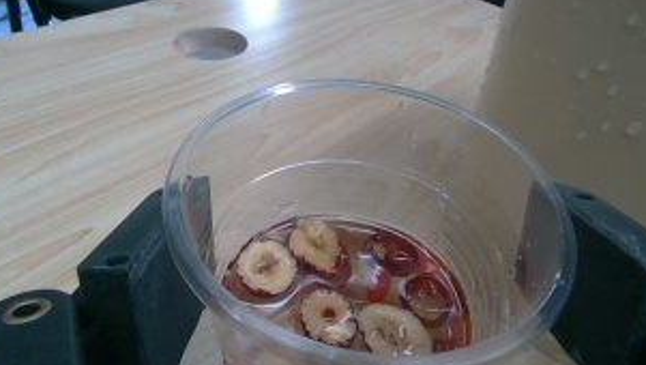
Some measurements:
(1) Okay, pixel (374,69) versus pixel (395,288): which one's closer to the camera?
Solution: Should be pixel (395,288).
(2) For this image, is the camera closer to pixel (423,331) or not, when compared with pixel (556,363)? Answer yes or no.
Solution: Yes.
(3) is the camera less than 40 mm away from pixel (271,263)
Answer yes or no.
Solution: No.
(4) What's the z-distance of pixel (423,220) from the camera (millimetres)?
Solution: The depth is 119 mm.
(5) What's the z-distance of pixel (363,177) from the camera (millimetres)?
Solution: Approximately 123 mm.
